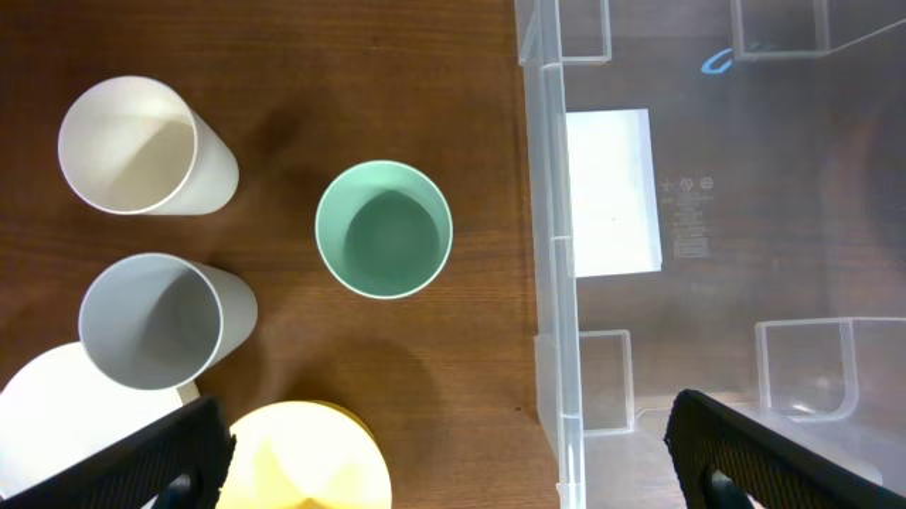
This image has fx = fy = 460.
Input: If the next step is grabbing the white cup at x=146, y=160, which way, right or left in the camera image, should the gripper head?
Output: Left
Input: If the white cup at x=146, y=160 is pushed straight away from the green cup at x=382, y=219, which way does the white cup at x=146, y=160 slide in the image, left or right?
Output: Left
